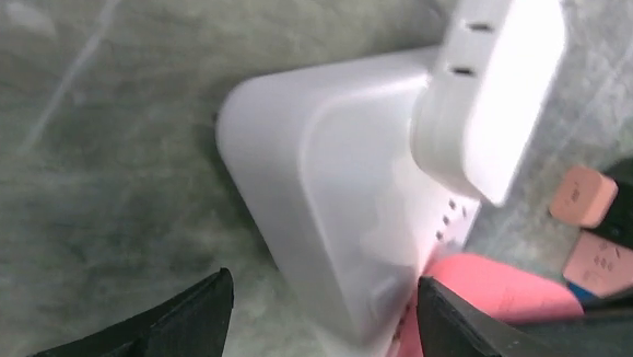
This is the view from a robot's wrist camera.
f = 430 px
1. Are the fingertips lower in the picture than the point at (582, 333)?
no
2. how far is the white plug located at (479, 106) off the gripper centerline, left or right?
0.042 m right
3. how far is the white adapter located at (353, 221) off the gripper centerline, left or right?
0.009 m right
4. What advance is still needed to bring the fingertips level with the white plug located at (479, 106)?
0.017 m
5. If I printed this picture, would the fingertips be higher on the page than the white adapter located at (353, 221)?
no
